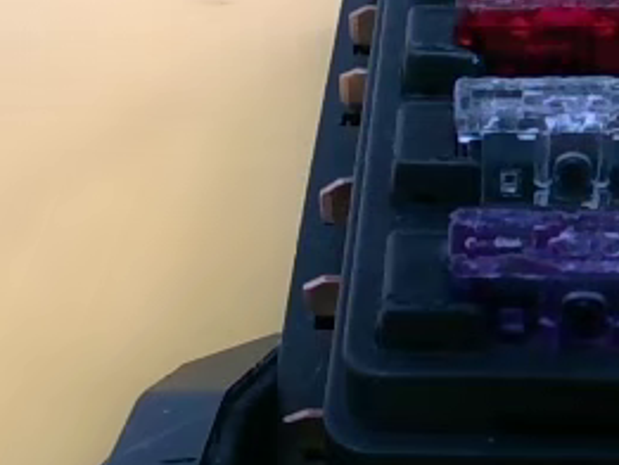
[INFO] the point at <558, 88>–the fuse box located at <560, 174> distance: 0.009 m
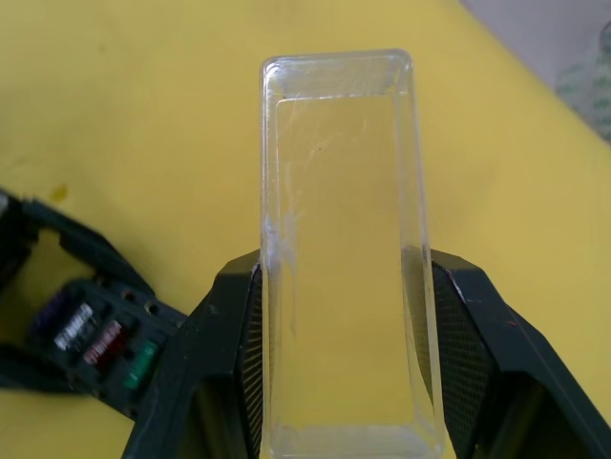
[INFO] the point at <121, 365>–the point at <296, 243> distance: 0.116 m
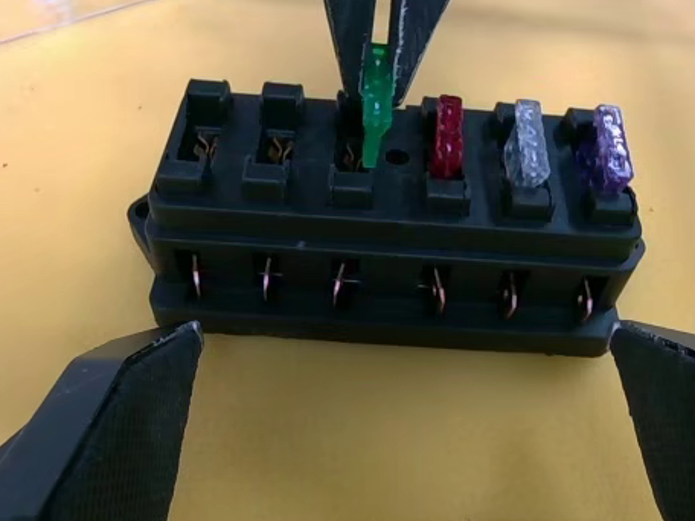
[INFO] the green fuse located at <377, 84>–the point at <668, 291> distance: 0.082 m
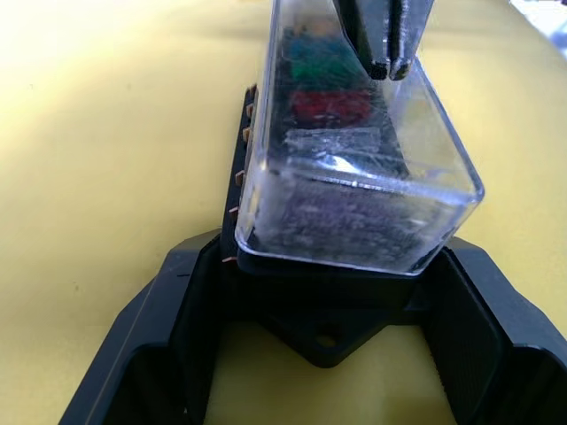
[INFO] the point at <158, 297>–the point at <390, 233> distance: 0.044 m
